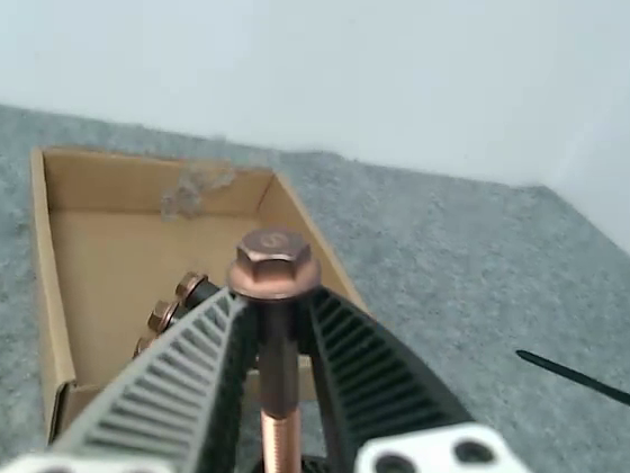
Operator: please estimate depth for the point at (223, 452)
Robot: Maybe 3.5 in.
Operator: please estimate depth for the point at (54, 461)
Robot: Maybe 2.9 in.
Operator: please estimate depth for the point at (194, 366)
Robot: Maybe 3.7 in.
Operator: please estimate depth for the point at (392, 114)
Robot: Maybe 19.9 in.
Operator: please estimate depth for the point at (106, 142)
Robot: Maybe 14.6 in.
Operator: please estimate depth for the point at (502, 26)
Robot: Maybe 19.2 in.
